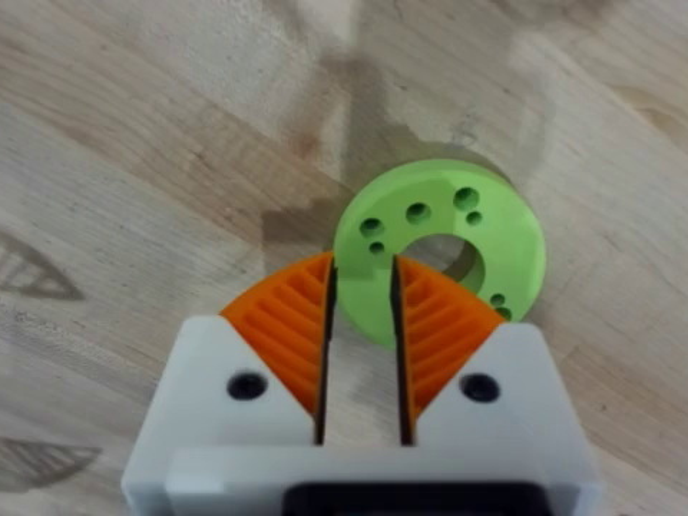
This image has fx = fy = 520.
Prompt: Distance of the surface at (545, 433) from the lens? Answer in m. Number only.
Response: 0.117

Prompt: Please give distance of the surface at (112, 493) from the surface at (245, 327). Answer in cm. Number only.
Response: 21.3

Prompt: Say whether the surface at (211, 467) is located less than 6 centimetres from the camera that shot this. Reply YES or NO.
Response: NO

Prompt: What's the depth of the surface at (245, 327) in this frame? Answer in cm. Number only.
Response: 16.3

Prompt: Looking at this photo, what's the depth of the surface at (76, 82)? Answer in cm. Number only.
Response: 20.0

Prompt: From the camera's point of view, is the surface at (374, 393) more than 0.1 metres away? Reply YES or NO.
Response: YES

